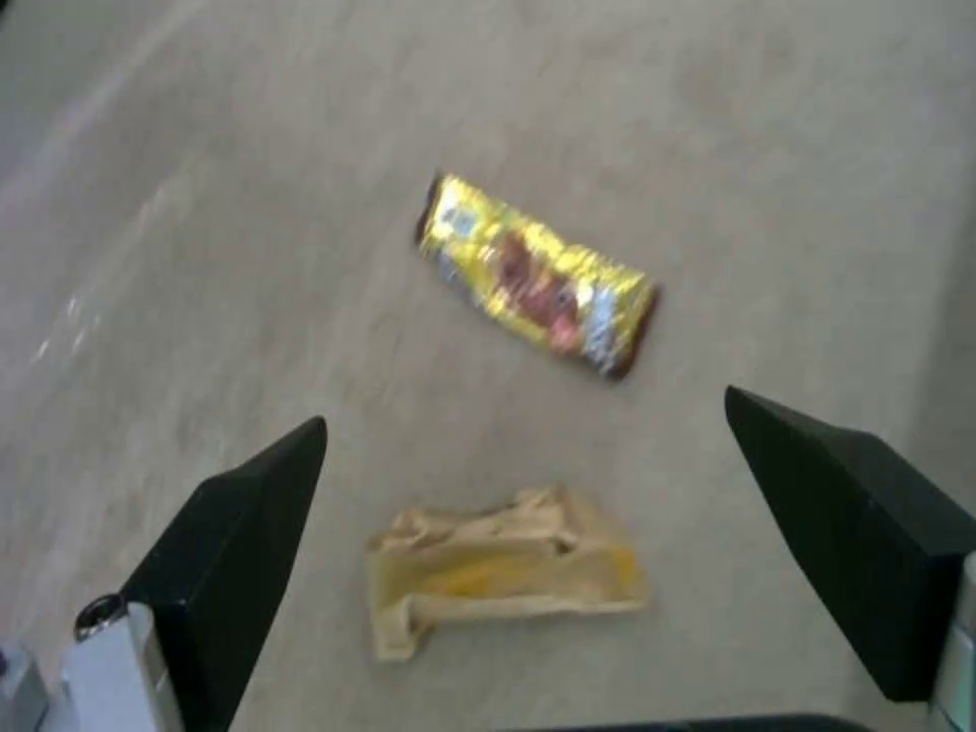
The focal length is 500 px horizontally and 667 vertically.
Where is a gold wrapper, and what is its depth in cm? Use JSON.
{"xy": [538, 276], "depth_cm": 42.1}
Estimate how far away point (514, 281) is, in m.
0.420
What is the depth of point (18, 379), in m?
0.414
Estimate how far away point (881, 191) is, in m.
0.444
